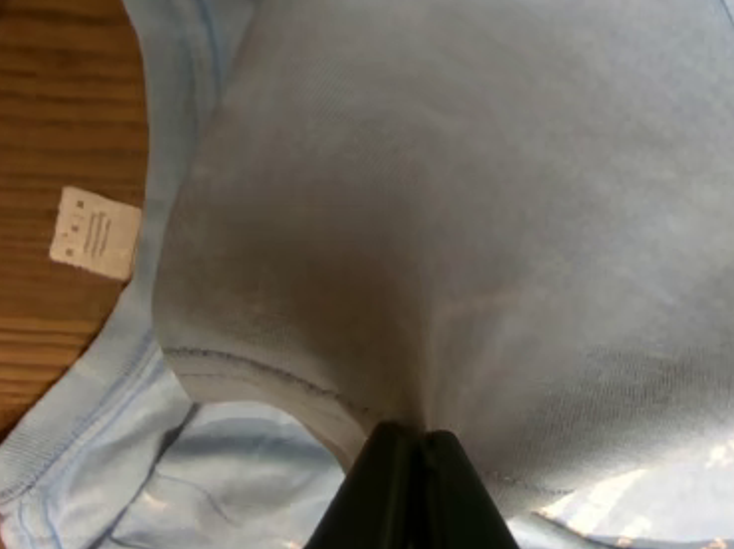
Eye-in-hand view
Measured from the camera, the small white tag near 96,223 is 195 millimeters away.
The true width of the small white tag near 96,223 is 24 millimeters.
